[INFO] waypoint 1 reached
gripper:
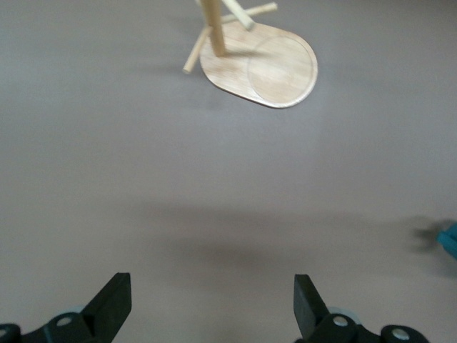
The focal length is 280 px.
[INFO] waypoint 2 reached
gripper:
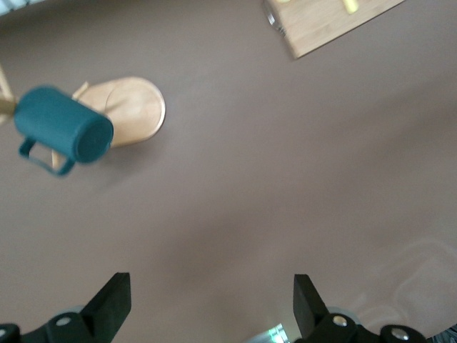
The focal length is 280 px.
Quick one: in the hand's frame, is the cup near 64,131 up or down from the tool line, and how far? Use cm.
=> 10.1cm up
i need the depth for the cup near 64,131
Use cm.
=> roughly 36.7cm
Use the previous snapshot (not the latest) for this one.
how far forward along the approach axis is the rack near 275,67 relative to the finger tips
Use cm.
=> roughly 36.3cm
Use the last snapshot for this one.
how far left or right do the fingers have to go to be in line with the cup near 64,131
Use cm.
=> 21.2cm to the left
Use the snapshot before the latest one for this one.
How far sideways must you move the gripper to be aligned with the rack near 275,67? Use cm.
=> 9.1cm to the right
